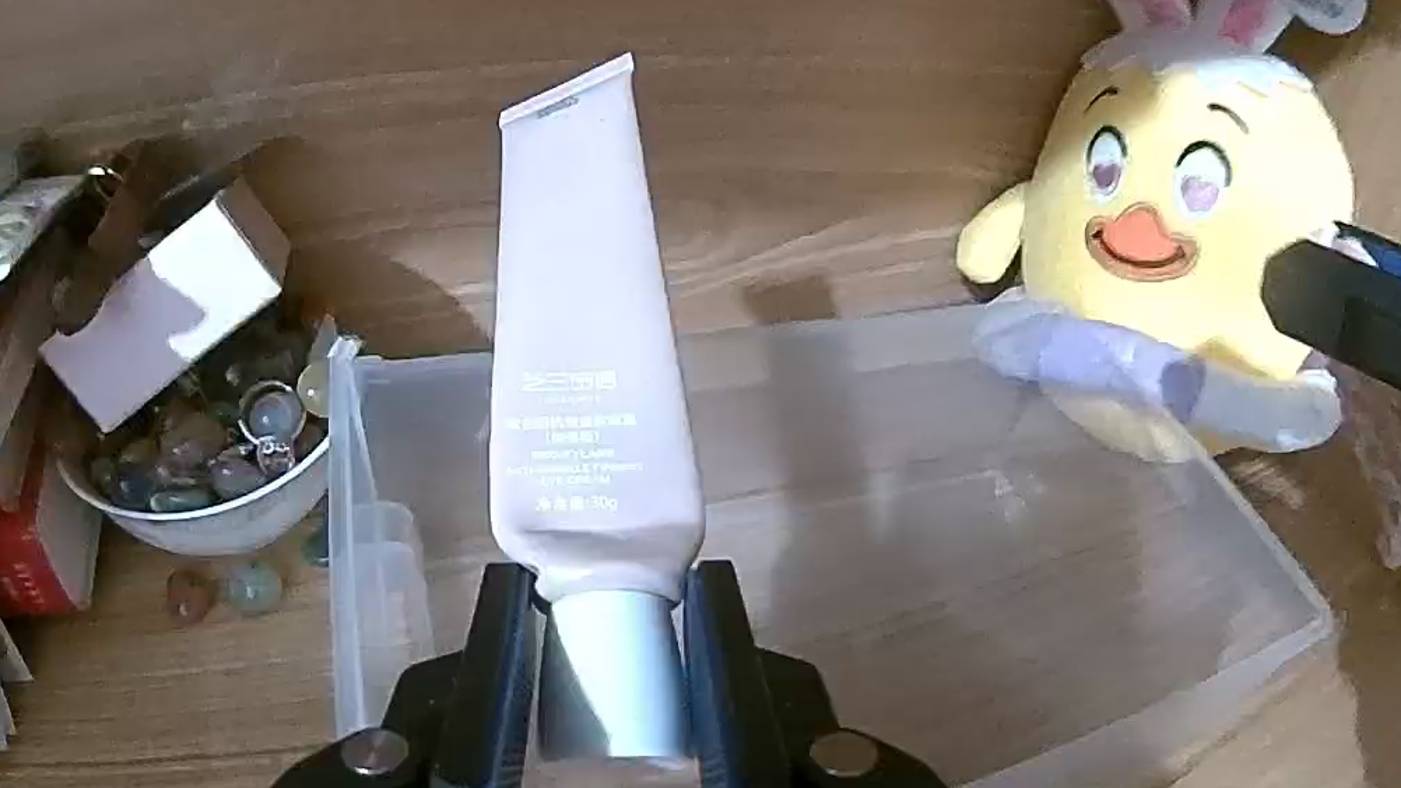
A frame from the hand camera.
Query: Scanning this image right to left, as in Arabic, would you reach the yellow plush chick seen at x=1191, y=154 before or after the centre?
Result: before
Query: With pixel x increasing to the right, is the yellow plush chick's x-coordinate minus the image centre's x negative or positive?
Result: positive
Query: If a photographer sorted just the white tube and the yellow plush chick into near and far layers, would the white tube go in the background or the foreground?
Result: the foreground
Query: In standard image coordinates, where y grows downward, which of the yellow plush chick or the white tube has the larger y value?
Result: the white tube
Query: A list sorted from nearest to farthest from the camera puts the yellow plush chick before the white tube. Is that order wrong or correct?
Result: wrong
